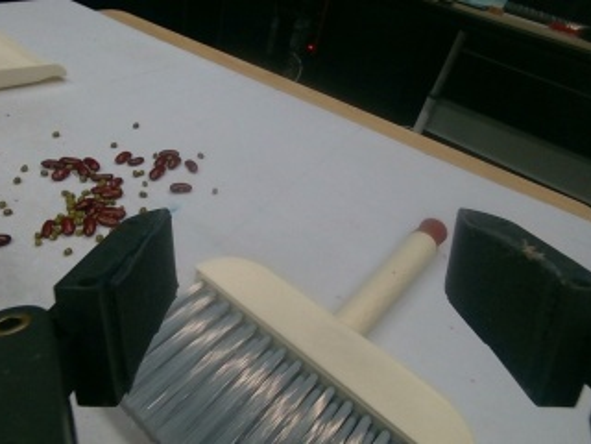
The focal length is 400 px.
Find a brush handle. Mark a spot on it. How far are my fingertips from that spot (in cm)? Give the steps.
Where the fingertips would meet: at (311, 245), depth ~ 11.2 cm
Brush handle: at (385, 285), depth ~ 26.6 cm
Forward = object depth - fingertip depth = 26.6 - 11.2 = 15.4 cm
Right of the fingertips ~ 6.1 cm
Down from the fingertips ~ 3.6 cm
Straight-line distance = sqrt(forward**2 + right**2 + down**2) = sqrt(15.4**2 + 6.1**2 + 3.6**2) = 17.0 cm
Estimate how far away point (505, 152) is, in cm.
158.6
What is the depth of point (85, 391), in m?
0.067
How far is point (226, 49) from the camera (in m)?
1.600
